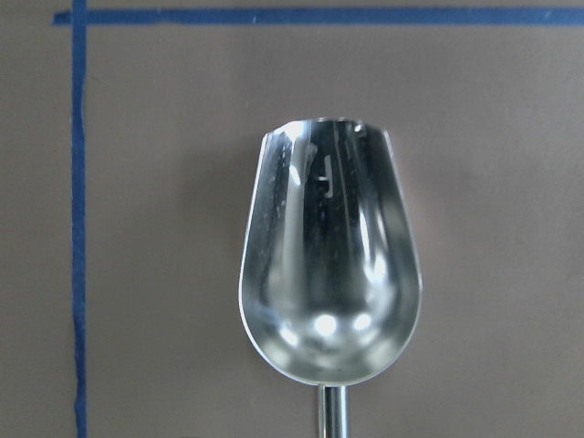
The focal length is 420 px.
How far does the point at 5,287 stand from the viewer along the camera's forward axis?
0.953ft

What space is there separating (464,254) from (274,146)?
134 millimetres

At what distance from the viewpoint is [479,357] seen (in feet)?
0.867

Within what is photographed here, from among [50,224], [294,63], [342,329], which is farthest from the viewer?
[50,224]

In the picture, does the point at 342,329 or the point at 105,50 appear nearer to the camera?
the point at 342,329

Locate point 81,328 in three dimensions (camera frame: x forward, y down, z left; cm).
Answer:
(28.7, 7.6, 14.4)

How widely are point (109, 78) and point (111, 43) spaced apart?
22 millimetres

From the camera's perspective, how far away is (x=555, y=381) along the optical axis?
261mm

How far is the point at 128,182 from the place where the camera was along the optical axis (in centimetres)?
27.6

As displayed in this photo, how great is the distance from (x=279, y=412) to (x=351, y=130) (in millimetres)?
188

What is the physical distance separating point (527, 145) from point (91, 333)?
30.5 cm

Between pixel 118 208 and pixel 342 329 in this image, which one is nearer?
pixel 342 329

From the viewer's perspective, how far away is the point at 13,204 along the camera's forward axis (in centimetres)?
28.5

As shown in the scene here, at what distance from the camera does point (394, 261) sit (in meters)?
0.246

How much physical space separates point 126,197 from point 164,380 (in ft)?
0.412

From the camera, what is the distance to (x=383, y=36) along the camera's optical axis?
0.253 meters

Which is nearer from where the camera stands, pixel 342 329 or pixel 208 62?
pixel 342 329

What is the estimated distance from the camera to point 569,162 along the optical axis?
9.84 inches

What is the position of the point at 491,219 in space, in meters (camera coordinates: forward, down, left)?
(0.257, 0.001, -0.121)

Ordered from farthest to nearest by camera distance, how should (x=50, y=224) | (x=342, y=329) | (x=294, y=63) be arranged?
1. (x=50, y=224)
2. (x=294, y=63)
3. (x=342, y=329)

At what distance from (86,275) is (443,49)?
0.884 feet

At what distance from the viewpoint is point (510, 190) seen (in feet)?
0.835

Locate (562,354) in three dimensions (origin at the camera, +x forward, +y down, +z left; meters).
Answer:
(0.260, 0.085, -0.166)
